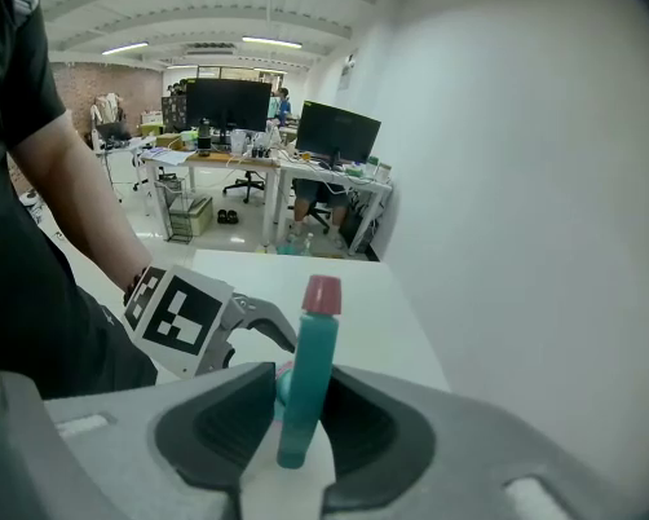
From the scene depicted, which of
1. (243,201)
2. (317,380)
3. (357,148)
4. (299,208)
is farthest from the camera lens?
(243,201)

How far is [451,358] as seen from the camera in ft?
3.334

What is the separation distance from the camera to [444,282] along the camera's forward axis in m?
1.151

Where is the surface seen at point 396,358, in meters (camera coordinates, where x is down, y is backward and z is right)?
(0.222, -0.409, 0.167)

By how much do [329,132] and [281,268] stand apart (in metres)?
1.267

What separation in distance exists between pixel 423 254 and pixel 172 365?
1.471 m

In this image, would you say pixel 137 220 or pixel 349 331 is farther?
pixel 137 220

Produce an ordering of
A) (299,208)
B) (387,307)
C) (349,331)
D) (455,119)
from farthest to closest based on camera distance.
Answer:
(299,208) > (455,119) > (387,307) > (349,331)

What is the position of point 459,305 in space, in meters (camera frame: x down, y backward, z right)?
(0.257, -1.025, 0.788)

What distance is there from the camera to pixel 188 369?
0.128 metres

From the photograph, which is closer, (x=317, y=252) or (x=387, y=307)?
(x=387, y=307)

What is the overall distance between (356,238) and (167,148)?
174.4 centimetres

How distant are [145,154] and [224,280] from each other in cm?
128.9

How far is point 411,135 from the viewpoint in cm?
140.0

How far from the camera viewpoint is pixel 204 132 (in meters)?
1.013

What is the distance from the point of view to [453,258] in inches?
43.34

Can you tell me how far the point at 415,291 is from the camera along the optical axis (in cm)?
138.1

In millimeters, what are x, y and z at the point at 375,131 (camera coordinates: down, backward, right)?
(-983, -1355, 410)

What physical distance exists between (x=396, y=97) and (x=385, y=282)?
1.904 m

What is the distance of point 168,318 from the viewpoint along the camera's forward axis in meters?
0.117

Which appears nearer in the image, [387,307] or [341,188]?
[387,307]

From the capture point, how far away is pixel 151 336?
10.5 cm

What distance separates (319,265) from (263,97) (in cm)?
134.3
